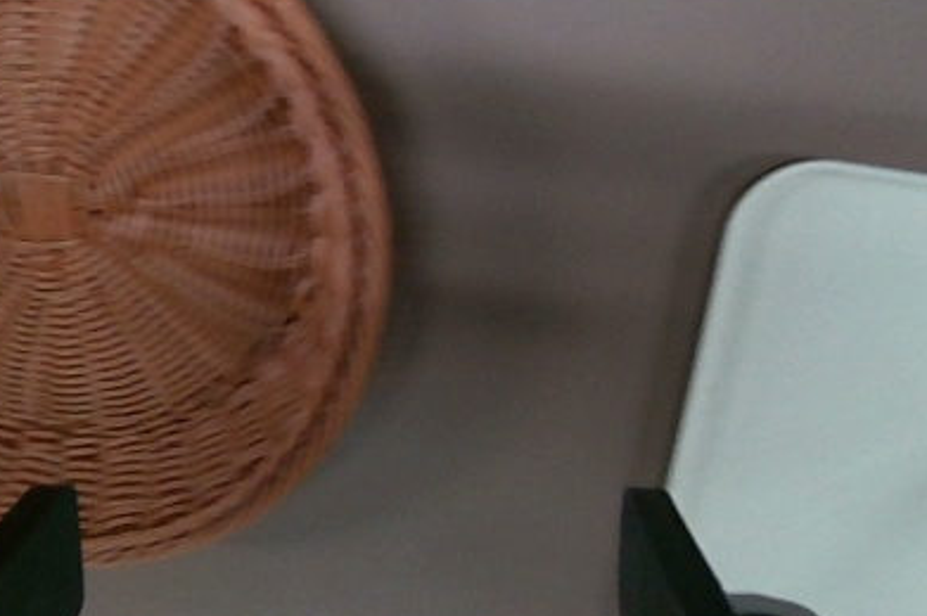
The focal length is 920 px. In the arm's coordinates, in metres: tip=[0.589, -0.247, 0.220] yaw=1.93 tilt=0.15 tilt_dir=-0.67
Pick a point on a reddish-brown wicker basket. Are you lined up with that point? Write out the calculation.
Reddish-brown wicker basket: at (27, 204)
Where the gripper would land: (463, 201)
Error right in the image ≈ -0.182 m
Error up in the image ≈ -0.002 m
Image right, in the arm's axes = (cos(yaw), sin(yaw)) = (cos(1.93), sin(1.93)) = (-0.352, 0.936)
Image up, in the arm's axes = (-sin(yaw), cos(yaw)) = (-0.936, -0.352)
Move = error right * image right + error up * image up = -0.182 * (-0.352, 0.936) + (-0.002) * (-0.936, -0.352) = (0.066, -0.170) m
Target = tip + move = (0.589, -0.247) + (0.066, -0.170) = (0.655, -0.417) m
Distance to move = sqrt(0.066^2 + (-0.170)^2) = 0.182 m
Lined up (within 0.02 m)? 0.182 >= 0.02, so no
